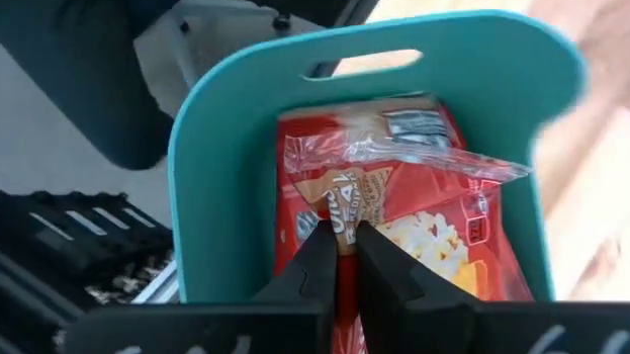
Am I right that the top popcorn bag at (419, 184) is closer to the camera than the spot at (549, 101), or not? yes
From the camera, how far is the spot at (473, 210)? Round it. 5 inches
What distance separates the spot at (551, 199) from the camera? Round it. 10 inches
